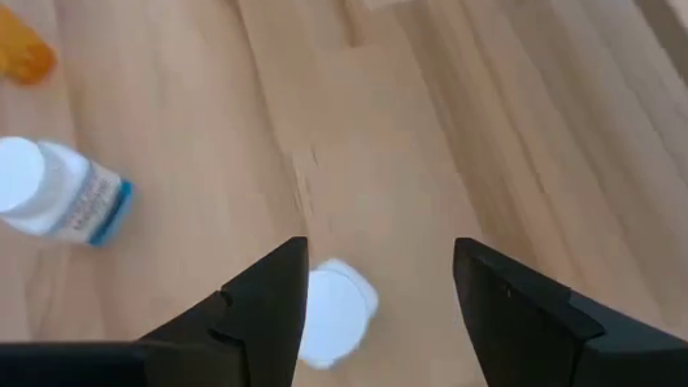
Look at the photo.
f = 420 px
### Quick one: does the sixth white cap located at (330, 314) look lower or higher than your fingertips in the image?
lower

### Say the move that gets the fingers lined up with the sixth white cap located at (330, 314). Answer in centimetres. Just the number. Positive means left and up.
(1.7, -6.3)

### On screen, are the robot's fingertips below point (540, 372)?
no

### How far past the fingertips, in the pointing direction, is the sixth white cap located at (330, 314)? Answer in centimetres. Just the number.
5.4

